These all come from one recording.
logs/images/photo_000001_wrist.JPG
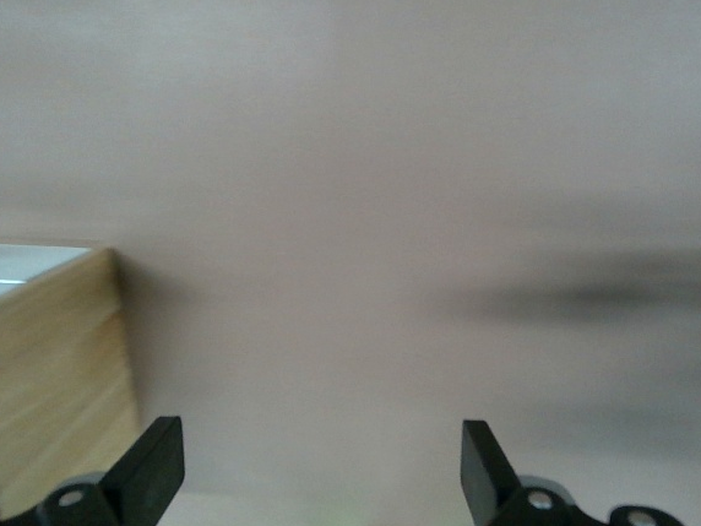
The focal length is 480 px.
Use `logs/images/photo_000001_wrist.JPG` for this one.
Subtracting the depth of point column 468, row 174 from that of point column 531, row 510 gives -0.356 metres.
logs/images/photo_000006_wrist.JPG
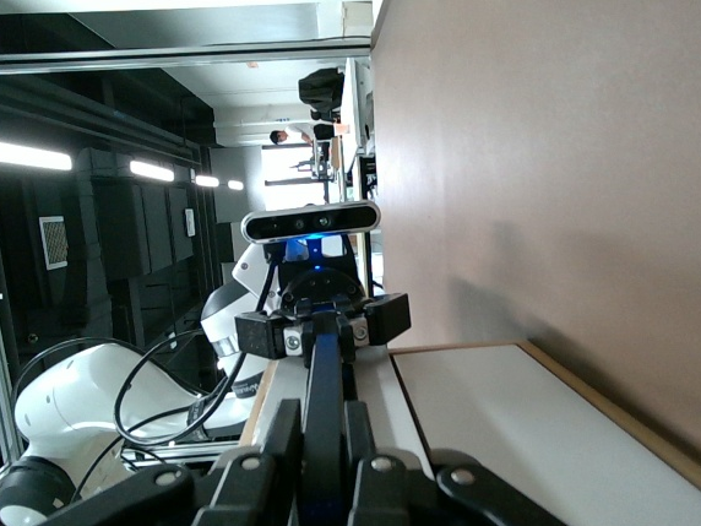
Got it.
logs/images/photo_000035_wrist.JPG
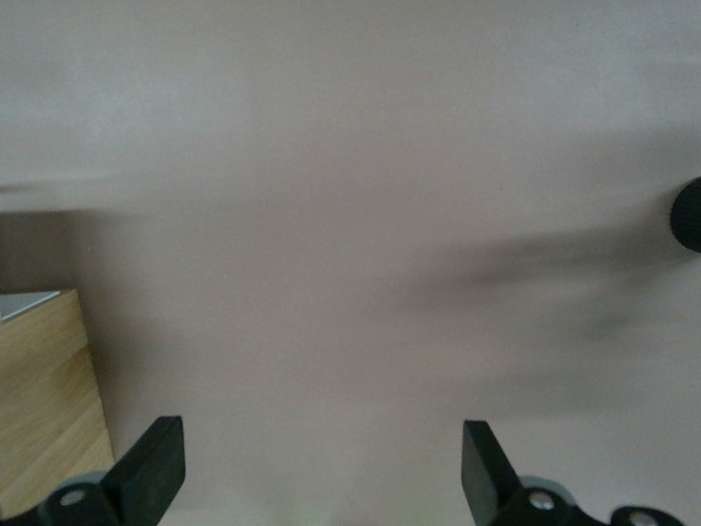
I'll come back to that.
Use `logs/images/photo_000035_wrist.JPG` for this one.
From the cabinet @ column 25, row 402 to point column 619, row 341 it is 0.706 metres.
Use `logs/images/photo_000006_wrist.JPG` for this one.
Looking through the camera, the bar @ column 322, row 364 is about 0.199 metres away.
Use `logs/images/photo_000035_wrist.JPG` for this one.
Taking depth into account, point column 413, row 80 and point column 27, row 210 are 0.499 metres apart.
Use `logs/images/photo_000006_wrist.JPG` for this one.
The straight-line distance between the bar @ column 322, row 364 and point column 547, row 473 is 0.105 metres.
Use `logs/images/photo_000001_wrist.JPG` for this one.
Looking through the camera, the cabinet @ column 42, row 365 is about 0.427 metres away.
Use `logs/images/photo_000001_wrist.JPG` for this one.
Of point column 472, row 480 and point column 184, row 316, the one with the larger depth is point column 184, row 316.
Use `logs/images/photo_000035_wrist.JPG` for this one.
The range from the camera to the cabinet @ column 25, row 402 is 0.502 metres.
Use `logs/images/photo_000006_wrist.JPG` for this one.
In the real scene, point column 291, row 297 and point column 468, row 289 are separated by 0.278 metres, point to point.
